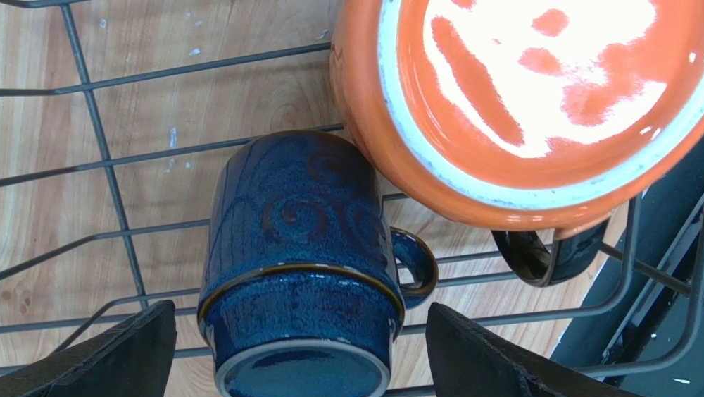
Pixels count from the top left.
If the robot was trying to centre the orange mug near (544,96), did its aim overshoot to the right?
no
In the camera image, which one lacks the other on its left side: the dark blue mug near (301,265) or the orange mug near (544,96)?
the dark blue mug
